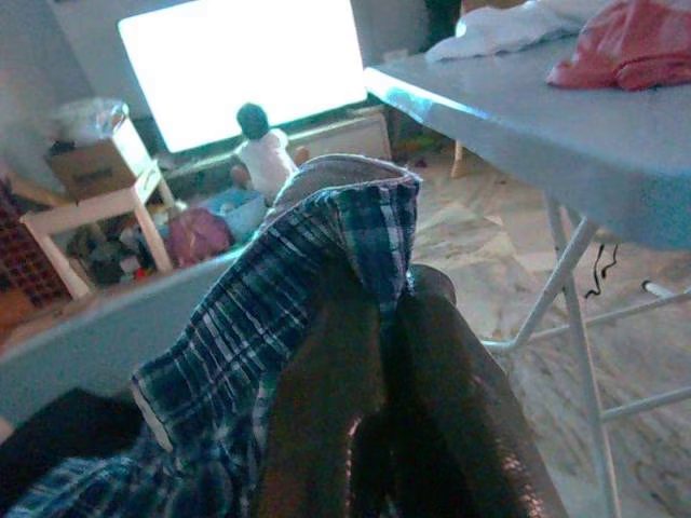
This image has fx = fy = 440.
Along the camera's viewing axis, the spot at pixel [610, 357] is 102.9 cm out.
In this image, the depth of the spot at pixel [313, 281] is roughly 8.7 cm.
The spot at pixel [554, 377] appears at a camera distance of 101.3 cm.
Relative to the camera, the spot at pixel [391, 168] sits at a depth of 10.1 cm.
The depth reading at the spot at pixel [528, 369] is 104.8 cm.
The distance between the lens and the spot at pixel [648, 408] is 79.7 cm.
